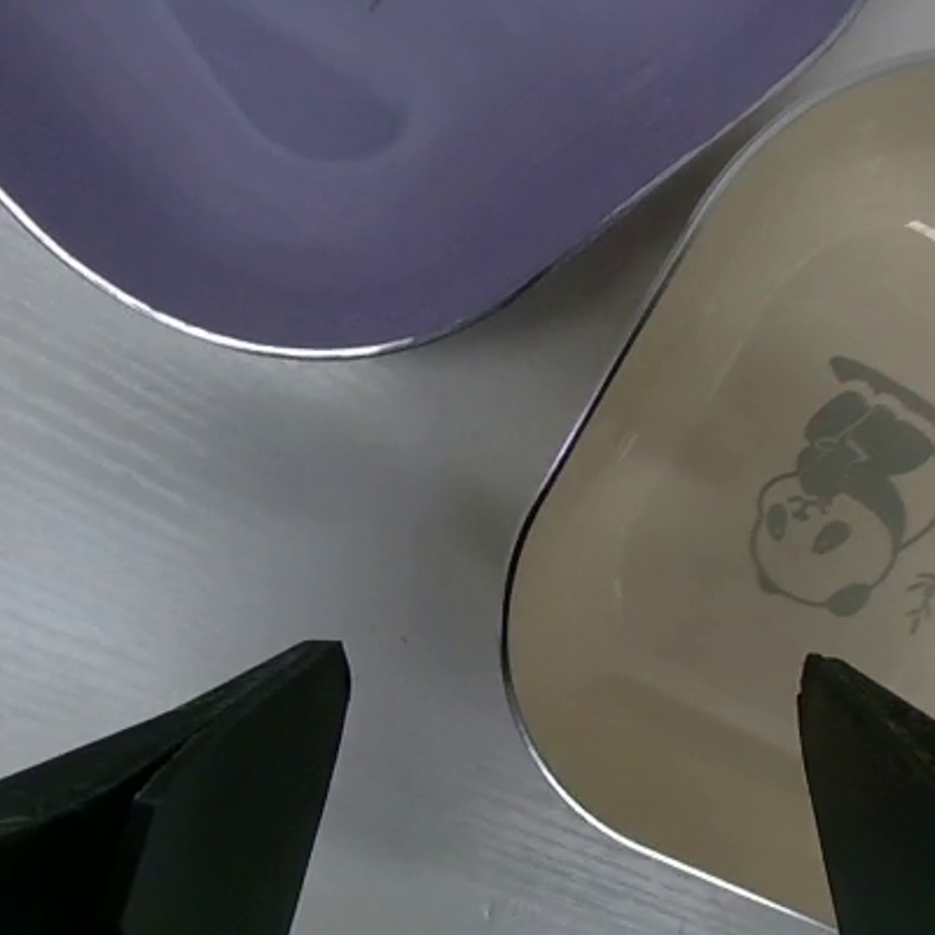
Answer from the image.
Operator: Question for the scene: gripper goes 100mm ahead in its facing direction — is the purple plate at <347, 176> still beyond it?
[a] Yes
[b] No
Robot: b
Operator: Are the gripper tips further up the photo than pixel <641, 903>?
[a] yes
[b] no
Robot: a
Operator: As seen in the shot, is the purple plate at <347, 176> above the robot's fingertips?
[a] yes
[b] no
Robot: a
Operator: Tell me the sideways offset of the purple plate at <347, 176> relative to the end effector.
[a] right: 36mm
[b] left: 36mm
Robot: b
